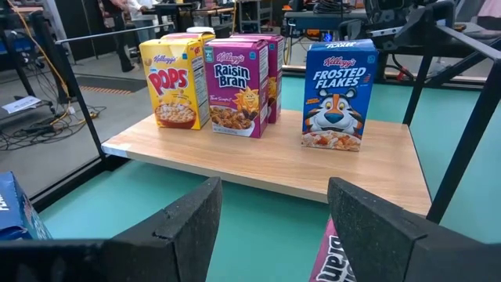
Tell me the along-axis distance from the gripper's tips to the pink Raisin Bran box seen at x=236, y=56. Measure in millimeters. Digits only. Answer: 223
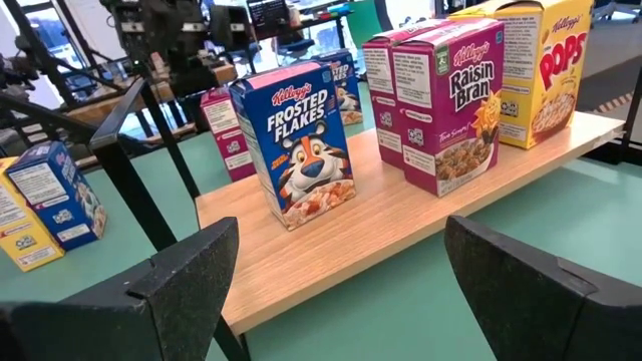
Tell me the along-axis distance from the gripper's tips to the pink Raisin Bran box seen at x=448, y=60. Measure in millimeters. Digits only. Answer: 136
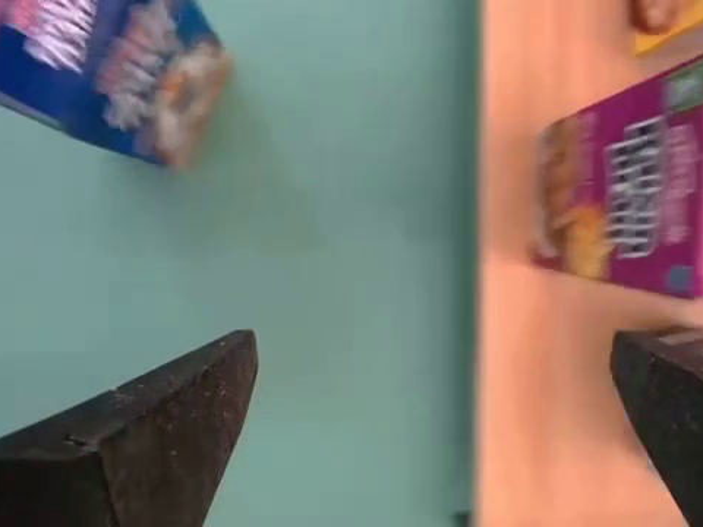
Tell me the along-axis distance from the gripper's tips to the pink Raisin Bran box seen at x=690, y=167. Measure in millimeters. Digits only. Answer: 49
